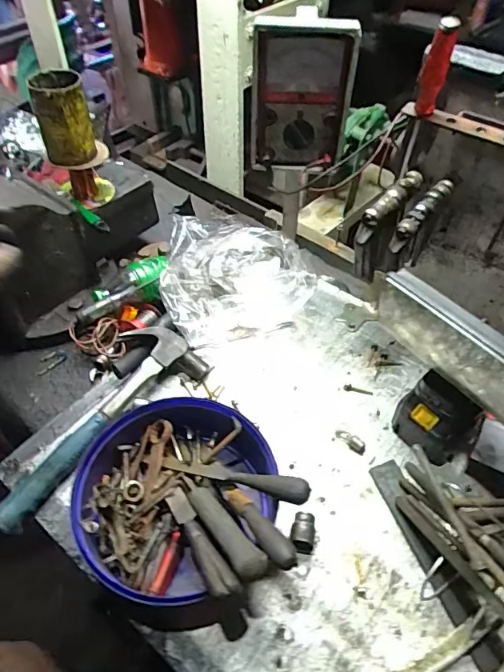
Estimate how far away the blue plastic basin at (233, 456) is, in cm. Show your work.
Opposite edges: (174, 398), (174, 606)
Actual span ~ 24.6 cm
Span in pixels = 606 - 398 = 208 px
Focal length ~ 480 px
Distance from the camera = focal length * actual span / span in pixels = 480 * 24.6 / 208 = 56.8 cm
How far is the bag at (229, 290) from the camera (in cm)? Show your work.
Opposite edges: (159, 281), (317, 281)
Actual span ~ 26.1 cm
Span in pixels = 317 - 159 = 158 px
Distance from the camera = focal length * actual span / span in pixels = 480 * 26.1 / 158 = 79.3 cm
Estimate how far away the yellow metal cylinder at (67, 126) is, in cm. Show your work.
Opposite edges: (51, 69), (78, 169)
Actual span ~ 15.5 cm
Span in pixels = sqrt((78 - 51)**2 + (169 - 69)**2) = 104 px
Distance from the camera = focal length * actual span / span in pixels = 480 * 15.5 / 104 = 71.5 cm
